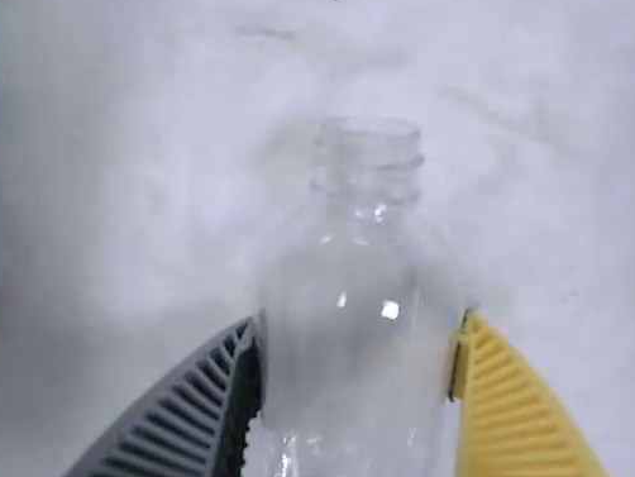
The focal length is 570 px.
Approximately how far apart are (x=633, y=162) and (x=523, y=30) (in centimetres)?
4.1

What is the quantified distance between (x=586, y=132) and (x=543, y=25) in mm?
26

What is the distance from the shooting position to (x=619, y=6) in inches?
4.41

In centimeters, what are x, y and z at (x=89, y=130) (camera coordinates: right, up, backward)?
(-4.6, 2.2, -11.7)

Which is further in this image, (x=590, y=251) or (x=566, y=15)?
(x=590, y=251)

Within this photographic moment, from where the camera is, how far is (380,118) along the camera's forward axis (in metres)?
0.12

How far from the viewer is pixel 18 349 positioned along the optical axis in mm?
141

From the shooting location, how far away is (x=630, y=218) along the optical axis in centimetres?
13.4

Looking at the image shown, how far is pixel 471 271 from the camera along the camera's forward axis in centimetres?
13.6

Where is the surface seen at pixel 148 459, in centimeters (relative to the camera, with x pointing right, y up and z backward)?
(-2.6, -3.4, -8.8)

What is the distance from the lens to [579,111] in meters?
0.12

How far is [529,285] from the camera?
0.14 meters

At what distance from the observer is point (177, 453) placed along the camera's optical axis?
90 millimetres

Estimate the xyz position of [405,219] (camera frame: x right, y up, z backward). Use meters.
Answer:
(0.019, 0.004, -0.125)

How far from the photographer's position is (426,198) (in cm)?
12.6

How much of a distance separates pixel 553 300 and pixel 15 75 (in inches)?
5.15

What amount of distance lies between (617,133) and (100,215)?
11.4cm

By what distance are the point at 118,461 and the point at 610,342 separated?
12.7 cm

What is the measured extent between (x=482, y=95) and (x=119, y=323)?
3.87 inches
